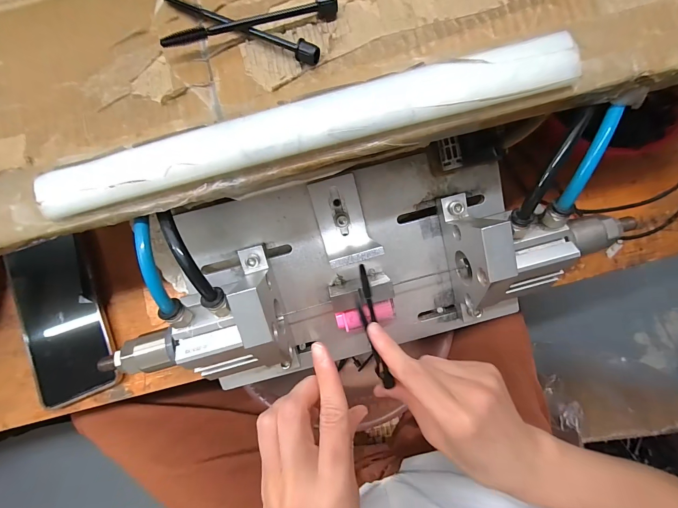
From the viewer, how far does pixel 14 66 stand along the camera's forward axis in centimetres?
18.8

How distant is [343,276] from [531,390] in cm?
32.4

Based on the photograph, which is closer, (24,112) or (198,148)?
(198,148)

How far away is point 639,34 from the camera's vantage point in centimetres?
16.9

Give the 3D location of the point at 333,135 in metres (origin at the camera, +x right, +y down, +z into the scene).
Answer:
(-0.003, -0.062, 0.162)

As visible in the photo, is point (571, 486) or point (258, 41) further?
point (571, 486)

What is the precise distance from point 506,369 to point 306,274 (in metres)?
0.315

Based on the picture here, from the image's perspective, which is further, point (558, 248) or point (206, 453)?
point (206, 453)

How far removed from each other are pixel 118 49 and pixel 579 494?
422 mm

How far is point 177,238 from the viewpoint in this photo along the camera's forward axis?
0.600 ft

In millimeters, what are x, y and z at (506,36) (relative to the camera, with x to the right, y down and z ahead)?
(92, -119, 171)

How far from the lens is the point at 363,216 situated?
253 millimetres

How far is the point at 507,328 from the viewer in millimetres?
433

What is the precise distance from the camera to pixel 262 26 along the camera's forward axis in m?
0.180

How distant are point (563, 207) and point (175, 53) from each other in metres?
0.256

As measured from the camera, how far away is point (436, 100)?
15.9 centimetres

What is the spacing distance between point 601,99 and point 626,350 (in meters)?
1.182

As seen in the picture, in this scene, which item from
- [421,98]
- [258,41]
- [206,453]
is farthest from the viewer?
[206,453]

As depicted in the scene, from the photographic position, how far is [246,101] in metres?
0.176

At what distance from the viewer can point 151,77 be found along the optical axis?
182 mm

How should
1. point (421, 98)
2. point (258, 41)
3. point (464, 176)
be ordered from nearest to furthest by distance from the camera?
point (421, 98), point (258, 41), point (464, 176)

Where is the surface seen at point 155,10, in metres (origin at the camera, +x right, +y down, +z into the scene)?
(-0.111, -0.147, 0.186)

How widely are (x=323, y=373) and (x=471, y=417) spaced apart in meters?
0.094
